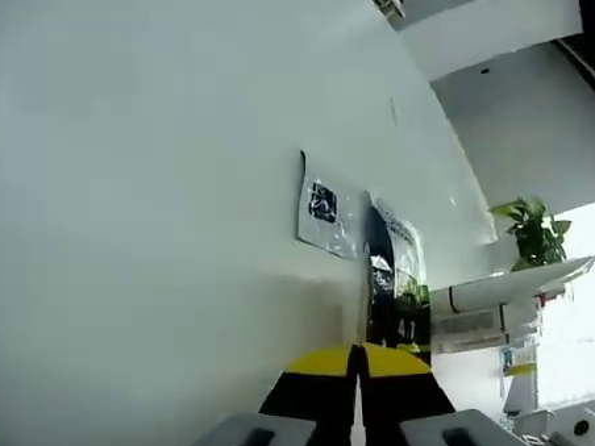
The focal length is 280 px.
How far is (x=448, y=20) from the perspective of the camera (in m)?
1.658

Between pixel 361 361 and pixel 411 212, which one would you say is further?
pixel 411 212

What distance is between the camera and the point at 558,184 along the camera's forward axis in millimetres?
1665

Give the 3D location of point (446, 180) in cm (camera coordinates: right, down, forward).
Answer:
(31.7, -9.1, 53.0)

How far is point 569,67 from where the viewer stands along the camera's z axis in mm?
1633

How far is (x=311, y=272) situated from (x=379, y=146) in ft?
0.621

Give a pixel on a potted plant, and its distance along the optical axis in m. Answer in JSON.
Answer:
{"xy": [533, 228], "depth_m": 0.760}

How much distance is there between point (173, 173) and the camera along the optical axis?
0.112 metres

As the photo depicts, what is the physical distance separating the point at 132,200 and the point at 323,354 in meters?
0.094

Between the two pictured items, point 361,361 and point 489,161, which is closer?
point 361,361

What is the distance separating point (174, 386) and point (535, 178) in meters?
2.870

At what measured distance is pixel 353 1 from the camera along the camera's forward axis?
0.428 m

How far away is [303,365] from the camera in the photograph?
9.1cm

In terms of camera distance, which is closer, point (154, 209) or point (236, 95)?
point (154, 209)

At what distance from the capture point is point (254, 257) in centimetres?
13.3

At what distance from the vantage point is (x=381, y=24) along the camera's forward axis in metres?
0.559

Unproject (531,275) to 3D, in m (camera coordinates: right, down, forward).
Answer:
(0.201, 0.049, 0.177)

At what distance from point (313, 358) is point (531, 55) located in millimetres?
3952
